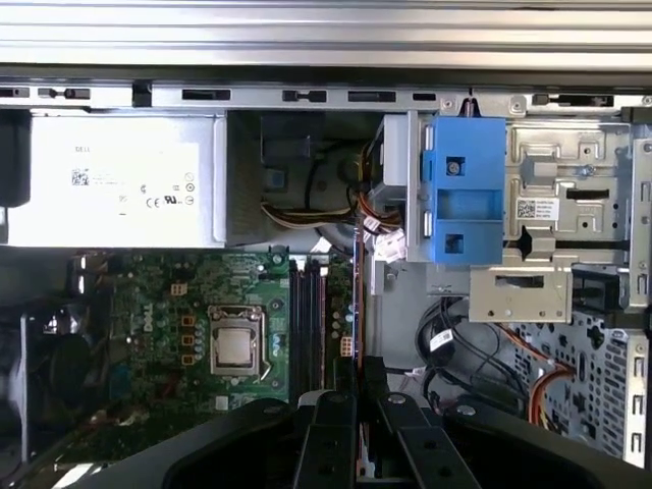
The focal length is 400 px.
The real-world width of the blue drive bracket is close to 0.04 metres.
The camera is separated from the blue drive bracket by 0.23 metres.
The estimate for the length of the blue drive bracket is 0.08 metres.
